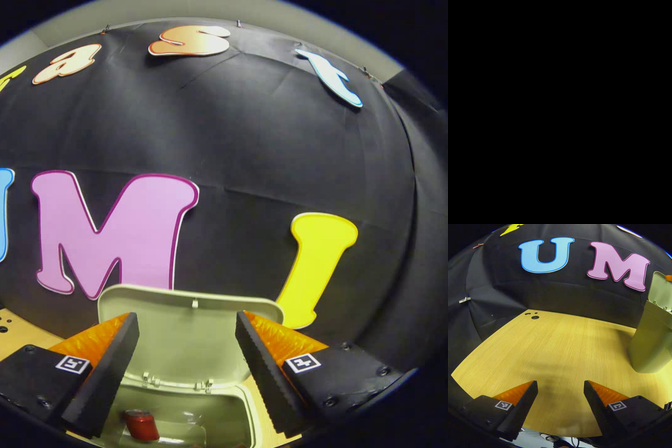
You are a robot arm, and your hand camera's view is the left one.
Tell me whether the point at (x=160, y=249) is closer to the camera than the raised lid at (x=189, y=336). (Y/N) N
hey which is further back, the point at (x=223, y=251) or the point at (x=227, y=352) point at (x=223, y=251)
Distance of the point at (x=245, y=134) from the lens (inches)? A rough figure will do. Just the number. 12
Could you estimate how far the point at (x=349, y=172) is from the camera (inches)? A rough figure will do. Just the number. 14
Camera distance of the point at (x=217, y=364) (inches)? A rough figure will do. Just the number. 7
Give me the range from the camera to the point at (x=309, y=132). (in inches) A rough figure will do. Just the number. 13
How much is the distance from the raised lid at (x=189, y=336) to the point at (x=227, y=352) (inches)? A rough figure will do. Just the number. 2
